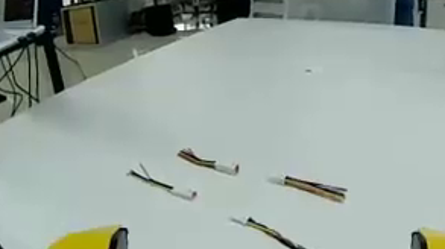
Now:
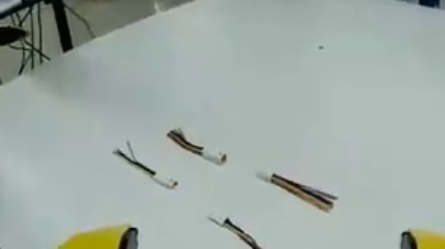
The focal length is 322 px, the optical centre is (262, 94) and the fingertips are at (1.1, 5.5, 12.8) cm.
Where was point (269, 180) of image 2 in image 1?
[282, 182]
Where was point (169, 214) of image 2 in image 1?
[191, 220]
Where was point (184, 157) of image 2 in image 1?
[197, 171]
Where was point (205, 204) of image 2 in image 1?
[226, 208]
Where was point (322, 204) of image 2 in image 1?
[335, 196]
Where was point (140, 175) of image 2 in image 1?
[157, 190]
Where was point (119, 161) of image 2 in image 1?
[134, 181]
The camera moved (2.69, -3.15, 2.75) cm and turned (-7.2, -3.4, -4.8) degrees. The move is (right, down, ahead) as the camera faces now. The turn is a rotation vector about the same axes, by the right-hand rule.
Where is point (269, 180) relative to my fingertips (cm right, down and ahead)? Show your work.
Match in image 1: (282, 182)
Lens distortion: small
With the camera's turn undone = (282, 182) rotated by (7.2, 3.4, 4.8) degrees = (295, 142)
Disparity in y = 142 - 180 = -38 px
Pixels from centre = 142 - 94 = 48 px
Depth = (focal length · move down - pixels from centre · move ahead) / disparity = (322 · (-3.15) - 48 · 2.75) / (-38) = (-1014.3 - 132) / (-38) = -1146.3 / (-38) = 30.2 cm
Right of the camera ≈ 0.7 cm
Down from the camera ≈ 8.3 cm
Offset = (right, down, depth) - fingertips = (0.7, 8.3, 30.2) - (1.1, 5.5, 12.8) = (-0.4, 2.8, 17.4) cm
Between the fingers? no
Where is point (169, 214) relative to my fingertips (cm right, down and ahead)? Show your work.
Match in image 1: (191, 220)
Lens distortion: significant, but it mostly cancels in the depth
With the camera's turn undone = (191, 220) rotated by (7.2, 3.4, 4.8) degrees = (205, 169)
Disparity in y = 169 - 214 = -45 px
Pixels from centre = 169 - 94 = 75 px
Depth = (focal length · move down - pixels from centre · move ahead) / disparity = (322 · (-3.15) - 75 · 2.75) / (-45) = (-1014.3 - 206.25) / (-45) = -1220.55 / (-45) = 27.1 cm
Right of the camera ≈ -8.5 cm
Down from the camera ≈ 11.0 cm
Offset = (right, down, depth) - fingertips = (-8.5, 11.0, 27.1) - (1.1, 5.5, 12.8) = (-9.6, 5.5, 14.3) cm
Between the fingers? no
